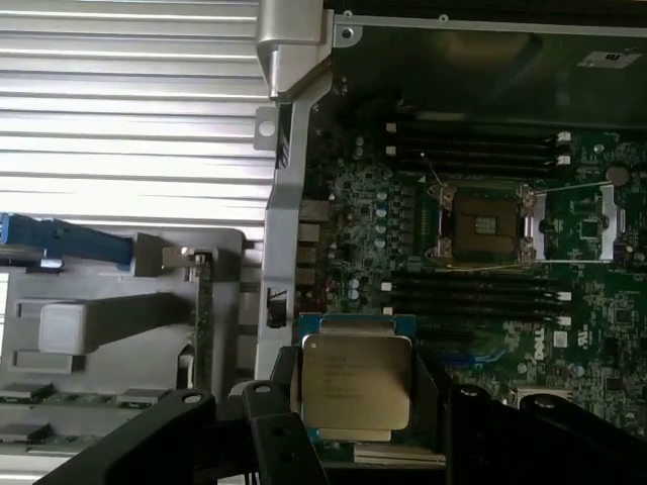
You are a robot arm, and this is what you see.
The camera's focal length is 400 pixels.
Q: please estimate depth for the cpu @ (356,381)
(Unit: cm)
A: The camera is separated from the cpu @ (356,381) by 14.3cm.
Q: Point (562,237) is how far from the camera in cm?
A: The z-distance from the camera to point (562,237) is 34.9cm.
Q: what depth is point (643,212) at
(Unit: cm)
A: As far as I can tell, point (643,212) is 34.8cm from the camera.
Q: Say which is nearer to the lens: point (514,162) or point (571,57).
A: In the comparison between point (514,162) and point (571,57), the closer to the camera is point (571,57).
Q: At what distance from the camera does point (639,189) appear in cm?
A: From the viewpoint of this photo, point (639,189) is 34.9cm away.
